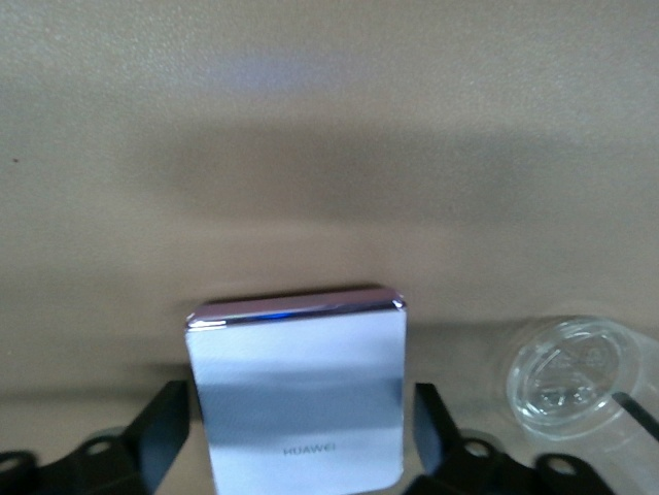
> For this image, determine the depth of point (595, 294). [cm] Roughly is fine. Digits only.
17
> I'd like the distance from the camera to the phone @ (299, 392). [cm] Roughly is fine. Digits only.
14
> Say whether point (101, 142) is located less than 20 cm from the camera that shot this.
Yep
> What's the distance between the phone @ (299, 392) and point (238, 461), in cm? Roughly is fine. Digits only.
4
